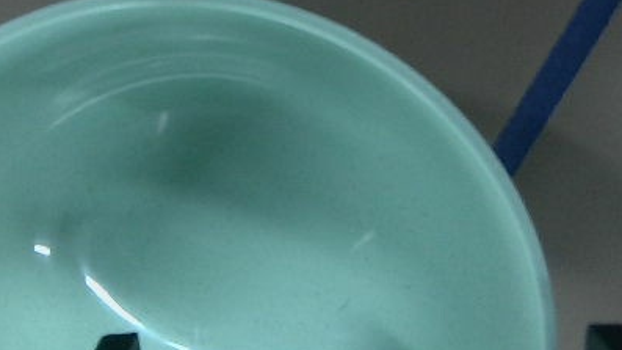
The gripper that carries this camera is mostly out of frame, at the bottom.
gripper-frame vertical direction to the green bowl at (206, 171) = up
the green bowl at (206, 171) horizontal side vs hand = left
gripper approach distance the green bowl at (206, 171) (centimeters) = 4
